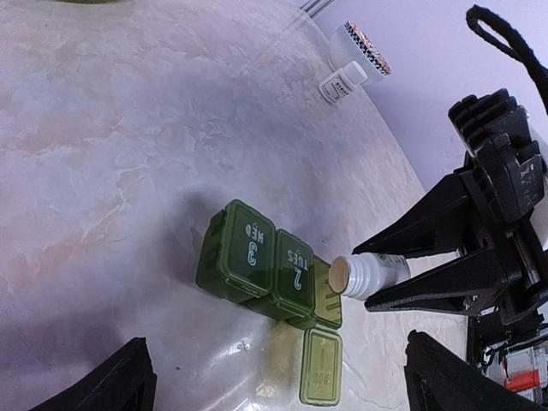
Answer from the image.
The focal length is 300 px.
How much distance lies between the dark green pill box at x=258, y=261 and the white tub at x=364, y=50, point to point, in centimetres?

40.4 cm

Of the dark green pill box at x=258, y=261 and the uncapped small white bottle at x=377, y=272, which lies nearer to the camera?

the dark green pill box

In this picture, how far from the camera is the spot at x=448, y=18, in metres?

0.494 m

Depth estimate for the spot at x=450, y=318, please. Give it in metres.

0.383 m

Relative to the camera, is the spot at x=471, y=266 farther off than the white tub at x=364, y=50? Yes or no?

no

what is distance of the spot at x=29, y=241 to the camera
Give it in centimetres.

8.7 cm

